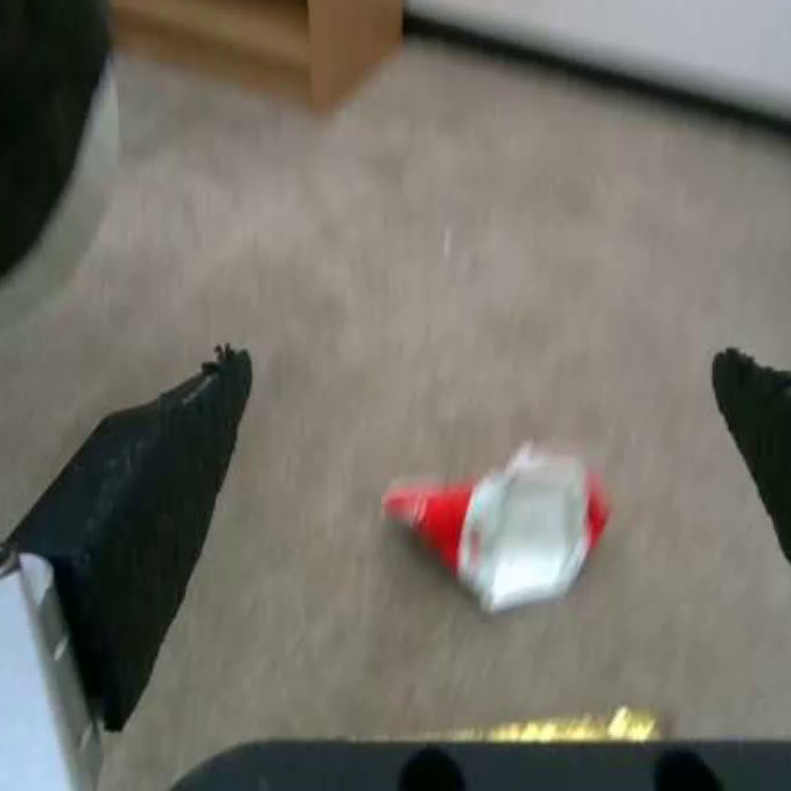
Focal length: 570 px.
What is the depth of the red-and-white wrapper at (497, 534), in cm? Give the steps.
Real span ≈ 12.7 cm
Endpoints: (438, 553), (606, 501)
Span in pixels = √((606 − 438)² + (553 − 501)²) = 176 px
Depth = focal length × real span ÷ span in pixels = 570 × 12.7 ÷ 176 = 41.1 cm
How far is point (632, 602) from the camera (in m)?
0.403
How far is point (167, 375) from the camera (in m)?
0.496
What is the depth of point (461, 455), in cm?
47.1
